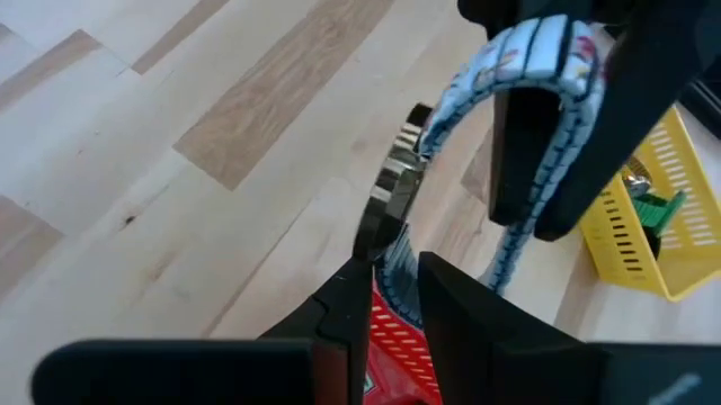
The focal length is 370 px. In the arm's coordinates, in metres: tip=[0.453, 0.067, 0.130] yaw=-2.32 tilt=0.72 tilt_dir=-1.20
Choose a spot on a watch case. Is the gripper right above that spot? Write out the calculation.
Watch case: at (392, 203)
Going straight down, the gripper lands at: (397, 267)
Offset right in the picture: about -0.014 m
Offset up in the picture: about 0.012 m
Picture right, in the arm's axes = (cos(yaw), sin(yaw)) = (cos(-2.32), sin(-2.32)) = (-0.681, -0.732)
Picture up, in the arm's axes = (-sin(yaw), cos(yaw)) = (0.732, -0.681)
Move = offset right * picture right + offset up * picture up = -0.014 * (-0.681, -0.732) + 0.012 * (0.732, -0.681) = (0.018, 0.002) m
Goal = tip + move = (0.453, 0.067) + (0.018, 0.002) = (0.471, 0.069) m
Length of the move = sqrt(0.018^2 + 0.002^2) = 0.018 m
Lined up (within 0.02 m)? 0.018 < 0.02, so yes
